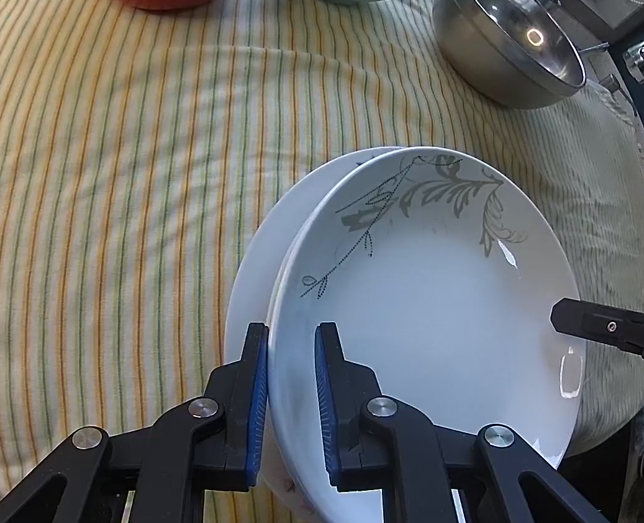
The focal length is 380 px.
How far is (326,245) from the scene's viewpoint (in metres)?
0.14

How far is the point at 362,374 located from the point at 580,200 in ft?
1.08

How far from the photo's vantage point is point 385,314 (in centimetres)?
16.4

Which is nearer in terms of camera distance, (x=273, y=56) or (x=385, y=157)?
(x=385, y=157)

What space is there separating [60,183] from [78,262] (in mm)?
41

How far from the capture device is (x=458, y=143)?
0.24 meters

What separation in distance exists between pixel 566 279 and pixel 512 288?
0.03m

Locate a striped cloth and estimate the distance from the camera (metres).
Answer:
(51, 196), 0.145 metres

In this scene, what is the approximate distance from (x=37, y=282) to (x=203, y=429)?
0.401 ft

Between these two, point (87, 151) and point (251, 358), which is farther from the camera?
point (87, 151)

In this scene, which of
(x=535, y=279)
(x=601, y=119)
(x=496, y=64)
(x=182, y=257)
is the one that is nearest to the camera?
(x=182, y=257)

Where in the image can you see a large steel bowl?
[508, 33]

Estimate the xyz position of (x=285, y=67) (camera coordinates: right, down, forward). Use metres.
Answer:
(-0.020, -0.114, 0.204)

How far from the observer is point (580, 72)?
24.0cm

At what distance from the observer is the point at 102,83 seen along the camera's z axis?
161mm

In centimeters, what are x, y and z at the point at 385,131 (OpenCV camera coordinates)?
(4.0, -7.9, 22.3)

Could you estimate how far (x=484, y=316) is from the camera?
0.19m

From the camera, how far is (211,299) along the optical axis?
0.545 feet

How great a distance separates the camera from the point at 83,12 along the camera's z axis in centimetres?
16.4
